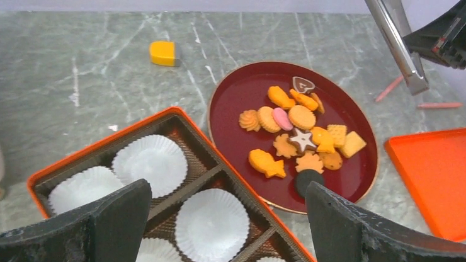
Operator: Is the pixel column number of the dark round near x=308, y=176 higher than that of the image's centre column?
[A] no [B] yes
Robot: B
Operator: Which side, left or right, should the arm veer to deliberately nudge the dark round?
[A] right [B] left
Robot: A
